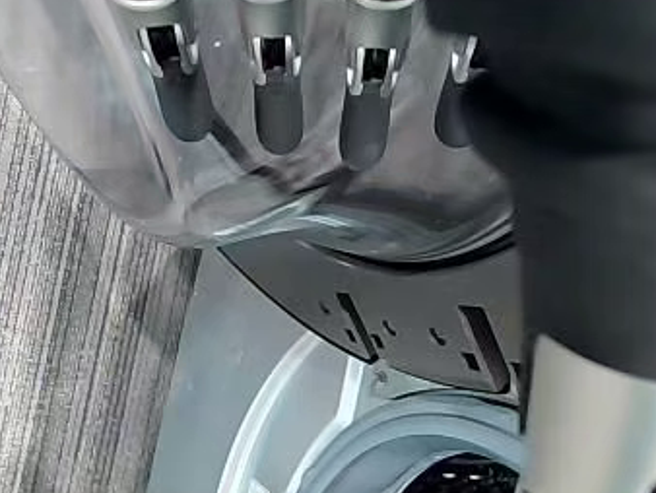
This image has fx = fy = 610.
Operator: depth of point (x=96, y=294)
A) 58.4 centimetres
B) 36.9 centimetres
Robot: A)
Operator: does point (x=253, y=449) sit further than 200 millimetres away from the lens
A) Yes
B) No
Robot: A)
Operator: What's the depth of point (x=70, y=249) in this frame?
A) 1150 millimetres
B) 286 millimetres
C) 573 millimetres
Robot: C)
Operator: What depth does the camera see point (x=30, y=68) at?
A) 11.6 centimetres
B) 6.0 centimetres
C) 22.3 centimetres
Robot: C)
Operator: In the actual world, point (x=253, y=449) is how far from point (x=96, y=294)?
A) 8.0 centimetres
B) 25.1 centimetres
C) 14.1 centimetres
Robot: B)
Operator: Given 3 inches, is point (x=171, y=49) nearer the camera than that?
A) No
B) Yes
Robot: A)
